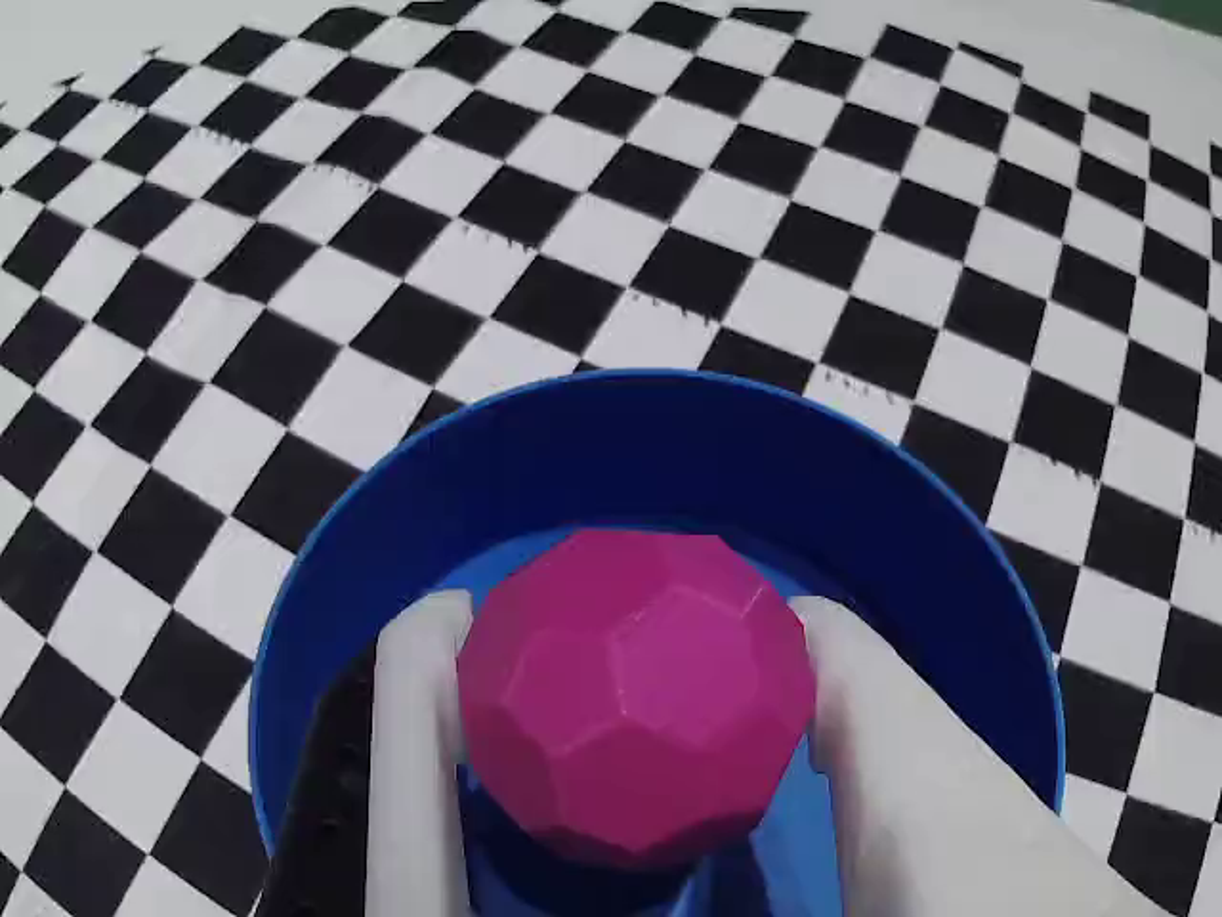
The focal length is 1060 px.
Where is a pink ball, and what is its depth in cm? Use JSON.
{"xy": [638, 682], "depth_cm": 9.1}
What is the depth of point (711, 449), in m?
0.16
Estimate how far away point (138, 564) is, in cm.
15.8
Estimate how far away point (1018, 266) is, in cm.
21.6
